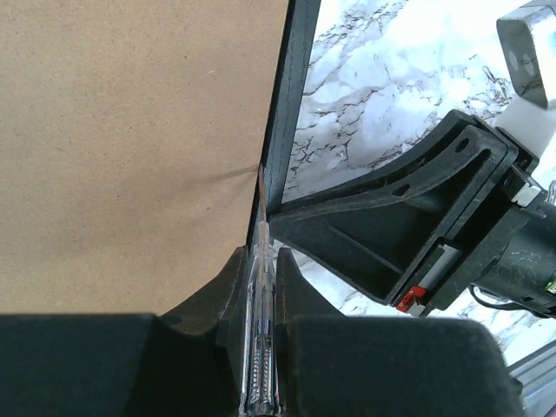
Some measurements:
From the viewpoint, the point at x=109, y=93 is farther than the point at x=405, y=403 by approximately 13.5 centimetres.
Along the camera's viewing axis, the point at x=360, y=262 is 19.3 centimetres out.
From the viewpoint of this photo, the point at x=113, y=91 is 16.4 centimetres away.
